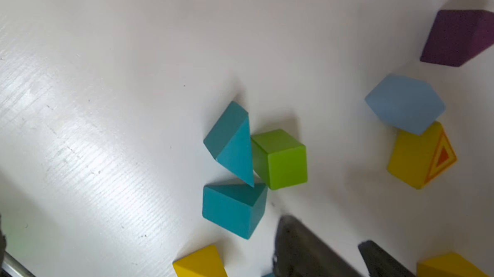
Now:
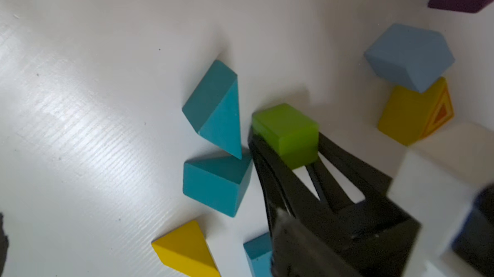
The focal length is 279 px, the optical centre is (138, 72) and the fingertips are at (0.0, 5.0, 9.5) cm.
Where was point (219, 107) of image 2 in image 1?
[233, 138]
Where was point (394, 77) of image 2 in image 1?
[393, 120]
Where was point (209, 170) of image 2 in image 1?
[226, 193]
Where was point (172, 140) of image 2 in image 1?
[193, 165]
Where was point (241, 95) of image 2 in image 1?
[254, 130]
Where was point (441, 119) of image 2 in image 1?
[444, 162]
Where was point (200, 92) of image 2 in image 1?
[219, 126]
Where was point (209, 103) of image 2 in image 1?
[225, 135]
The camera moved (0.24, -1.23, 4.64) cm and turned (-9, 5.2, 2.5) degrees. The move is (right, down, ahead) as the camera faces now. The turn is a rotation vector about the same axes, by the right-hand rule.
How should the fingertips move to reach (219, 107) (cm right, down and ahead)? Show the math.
Match in image 1: (233, 138)
Lens distortion: small, but non-square pixels can throw off triangulation
Depth by eye ≈ 16.7 cm
Right of the camera = (x - centre x) * depth / focal length = (219 - 138) * 16.7 / 279 = 4.8 cm
Down from the camera = (y - centre y) * depth / focal length = (107 - 72) * 16.7 / 279 = 2.1 cm
Offset = (right, down, depth) - fingertips = (4.8, 2.1, 16.7) - (0.0, 5.0, 9.5) = (4.8, -2.9, 7.2) cm
Is that point where the fingertips would close? no
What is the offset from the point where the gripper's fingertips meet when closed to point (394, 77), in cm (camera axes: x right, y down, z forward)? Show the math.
Match in image 1: (393, 120)
Lens distortion: small
With the camera's turn undone = (393, 120) rotated by (9, -5.2, -2.5) degrees = (348, 64)
Disparity in x = 348 - 394 = -46 px
Pixels from centre = 348 - 138 = 210 px
Depth = (focal length * move right - pixels from centre * move ahead) / disparity = (279 * 0.24 - 210 * 4.64) / (-46) = (66.96 - 974.4) / (-46) = -907.44 / (-46) = 19.7 cm
Right of the camera = (x - centre x) * depth / focal length = (394 - 138) * 19.7 / 279 = 18.1 cm
Down from the camera = (y - centre y) * depth / focal length = (77 - 72) * 19.7 / 279 = 0.4 cm
Offset = (right, down, depth) - fingertips = (18.1, 0.4, 19.7) - (0.0, 5.0, 9.5) = (18.1, -4.6, 10.2) cm
Is that point where the fingertips would close? no
